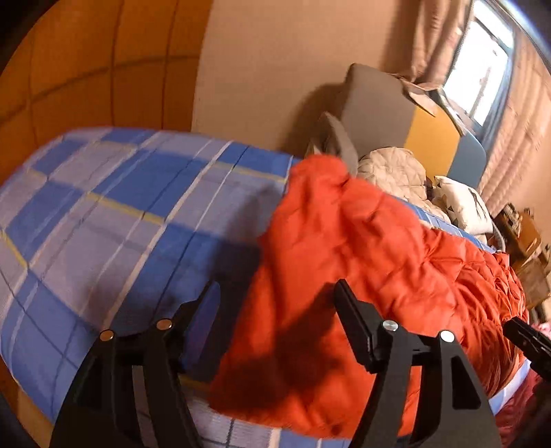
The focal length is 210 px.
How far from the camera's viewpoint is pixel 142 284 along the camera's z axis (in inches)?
7.12

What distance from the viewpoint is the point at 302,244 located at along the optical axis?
14.6 centimetres

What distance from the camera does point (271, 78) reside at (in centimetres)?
105.9

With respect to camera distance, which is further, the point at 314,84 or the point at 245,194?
the point at 314,84

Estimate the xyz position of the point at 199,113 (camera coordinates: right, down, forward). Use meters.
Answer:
(-0.519, -0.824, 1.264)

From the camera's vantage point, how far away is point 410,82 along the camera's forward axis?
2.480ft

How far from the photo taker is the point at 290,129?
50.45 inches

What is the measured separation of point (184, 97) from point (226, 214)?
123.6 centimetres

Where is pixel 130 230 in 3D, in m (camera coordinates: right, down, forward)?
(-0.176, -0.002, 0.218)

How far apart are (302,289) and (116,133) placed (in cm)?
54.1

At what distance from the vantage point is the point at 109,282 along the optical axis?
16.9cm

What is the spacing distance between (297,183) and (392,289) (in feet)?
0.403

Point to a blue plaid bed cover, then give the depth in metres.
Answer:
[103,214], 0.221 metres

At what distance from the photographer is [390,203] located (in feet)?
0.672

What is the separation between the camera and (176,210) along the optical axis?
0.258 m

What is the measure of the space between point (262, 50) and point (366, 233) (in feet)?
4.381

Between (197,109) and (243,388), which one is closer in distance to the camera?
(243,388)

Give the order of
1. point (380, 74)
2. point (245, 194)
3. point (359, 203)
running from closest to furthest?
point (359, 203) → point (245, 194) → point (380, 74)
